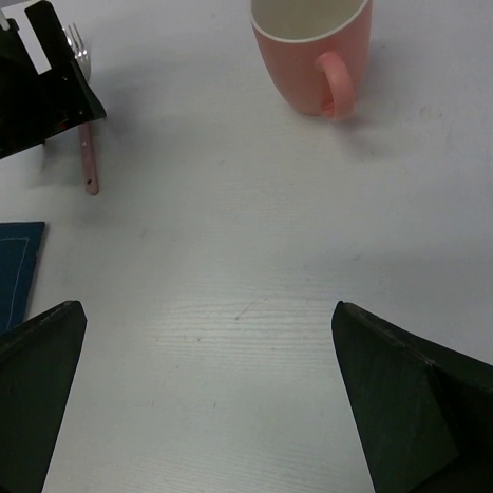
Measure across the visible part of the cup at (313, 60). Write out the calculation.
Physical size: about 7.5 cm
Opposite edges: (264, 60), (367, 60)
Apparent size = 367 - 264 = 103 px
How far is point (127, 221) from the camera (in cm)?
39.3
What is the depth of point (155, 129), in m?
0.414
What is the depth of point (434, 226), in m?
0.302
